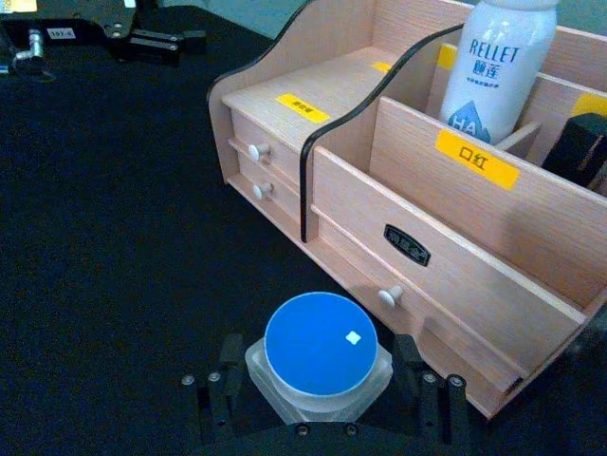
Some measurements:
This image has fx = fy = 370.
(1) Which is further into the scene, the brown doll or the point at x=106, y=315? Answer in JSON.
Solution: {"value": null}
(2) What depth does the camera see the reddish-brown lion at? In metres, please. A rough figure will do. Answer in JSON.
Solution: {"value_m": null}
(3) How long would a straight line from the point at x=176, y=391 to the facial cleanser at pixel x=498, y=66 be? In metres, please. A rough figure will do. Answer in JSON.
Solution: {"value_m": 0.25}
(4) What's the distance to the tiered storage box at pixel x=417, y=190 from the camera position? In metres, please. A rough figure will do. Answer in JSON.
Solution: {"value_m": 0.25}
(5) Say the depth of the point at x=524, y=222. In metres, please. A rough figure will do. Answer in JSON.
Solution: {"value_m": 0.20}
